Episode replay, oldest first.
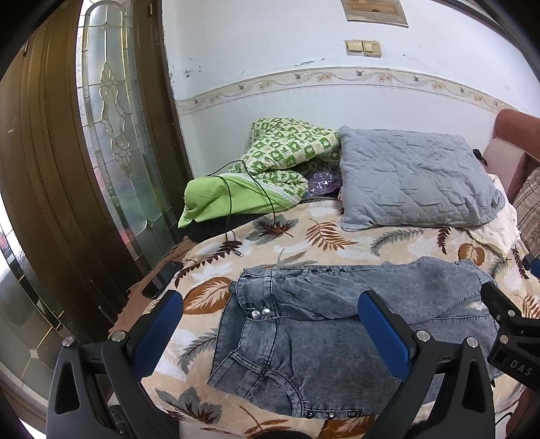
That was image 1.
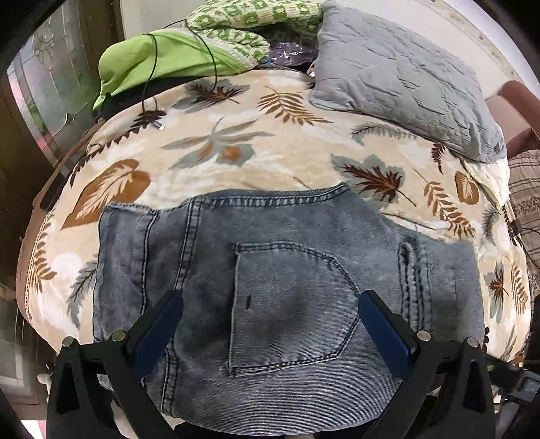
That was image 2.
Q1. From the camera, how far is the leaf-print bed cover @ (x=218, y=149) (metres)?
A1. 0.293

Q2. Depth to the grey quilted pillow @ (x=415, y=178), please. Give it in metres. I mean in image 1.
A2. 0.536

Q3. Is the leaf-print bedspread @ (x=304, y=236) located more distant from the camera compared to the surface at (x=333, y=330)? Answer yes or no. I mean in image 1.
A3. yes

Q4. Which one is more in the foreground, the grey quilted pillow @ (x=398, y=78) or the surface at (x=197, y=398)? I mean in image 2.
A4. surface at (x=197, y=398)

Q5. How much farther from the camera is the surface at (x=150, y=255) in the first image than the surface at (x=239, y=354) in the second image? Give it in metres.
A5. 0.793

